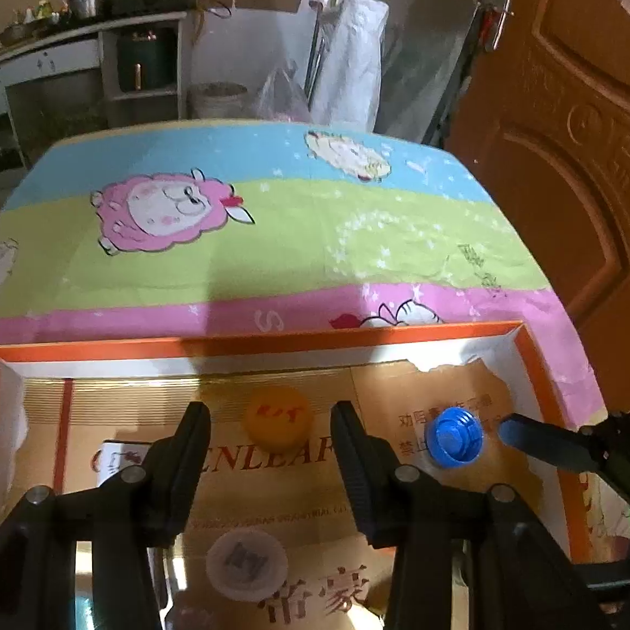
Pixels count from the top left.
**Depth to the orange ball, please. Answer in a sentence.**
The depth is 6 in.

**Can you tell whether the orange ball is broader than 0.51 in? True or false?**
True

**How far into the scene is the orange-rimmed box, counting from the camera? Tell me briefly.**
Roughly 6 in from the viewpoint.

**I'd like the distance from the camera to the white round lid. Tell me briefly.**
Looks like 4 in.

